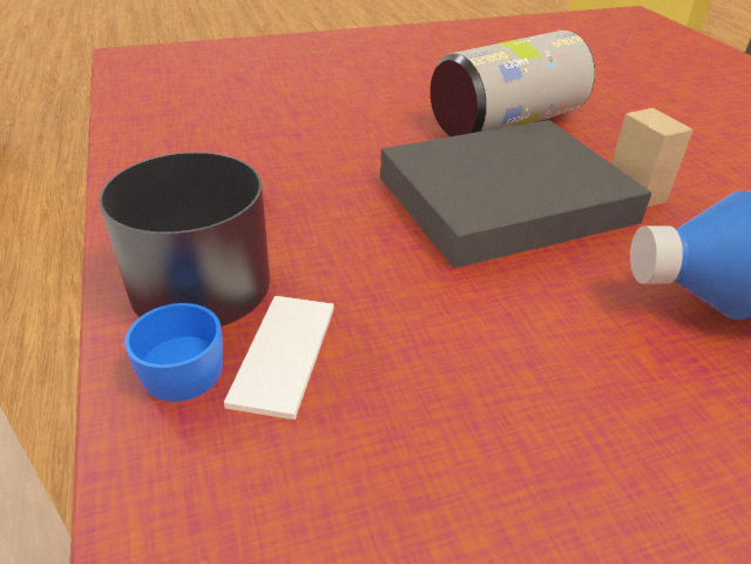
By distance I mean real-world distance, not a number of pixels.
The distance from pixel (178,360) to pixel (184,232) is 6 centimeters.
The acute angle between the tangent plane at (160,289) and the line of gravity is 1 deg.
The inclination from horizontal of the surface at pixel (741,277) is 80 deg.
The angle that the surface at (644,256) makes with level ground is 90 deg.
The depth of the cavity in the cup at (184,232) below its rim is 6 centimeters.
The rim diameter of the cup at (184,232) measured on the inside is 8 centimeters.
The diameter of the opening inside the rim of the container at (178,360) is 4 centimeters.
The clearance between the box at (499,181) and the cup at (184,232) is 10 centimeters.
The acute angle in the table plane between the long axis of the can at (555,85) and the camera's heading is 56 deg.
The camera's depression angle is 39 deg.
